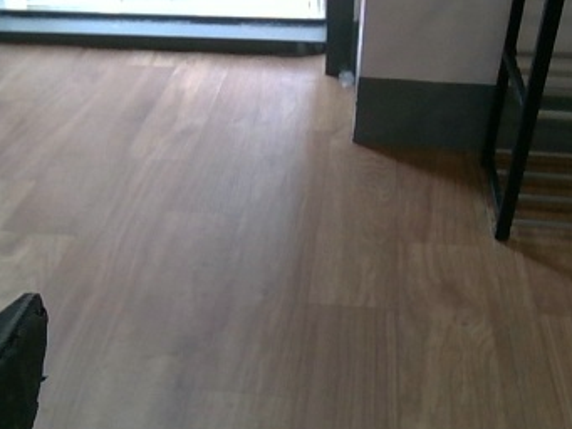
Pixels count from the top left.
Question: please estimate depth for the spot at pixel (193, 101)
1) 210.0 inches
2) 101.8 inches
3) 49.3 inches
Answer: 3

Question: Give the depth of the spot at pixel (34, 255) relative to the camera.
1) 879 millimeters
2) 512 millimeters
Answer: 1

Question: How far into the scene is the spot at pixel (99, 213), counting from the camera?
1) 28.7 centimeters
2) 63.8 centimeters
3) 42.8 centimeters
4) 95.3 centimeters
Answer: 4

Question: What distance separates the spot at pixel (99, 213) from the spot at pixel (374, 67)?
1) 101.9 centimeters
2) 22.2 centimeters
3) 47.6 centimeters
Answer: 3

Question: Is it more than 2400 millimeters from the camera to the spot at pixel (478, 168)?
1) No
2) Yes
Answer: 1

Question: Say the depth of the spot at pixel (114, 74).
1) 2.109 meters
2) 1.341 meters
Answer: 2

